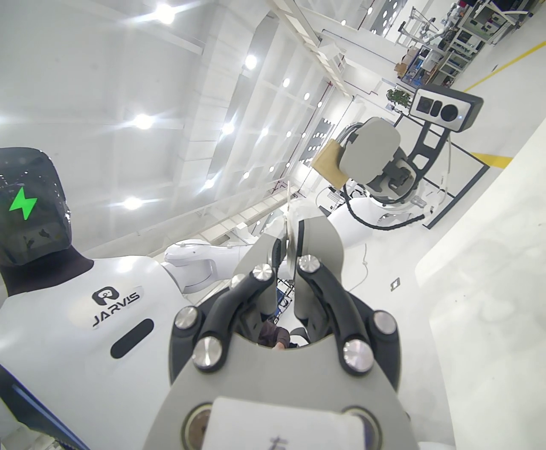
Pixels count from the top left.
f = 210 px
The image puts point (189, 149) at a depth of 3.6 metres.
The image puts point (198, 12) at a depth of 2.6 metres.
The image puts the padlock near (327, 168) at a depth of 0.2 metres.
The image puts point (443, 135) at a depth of 0.2 metres.
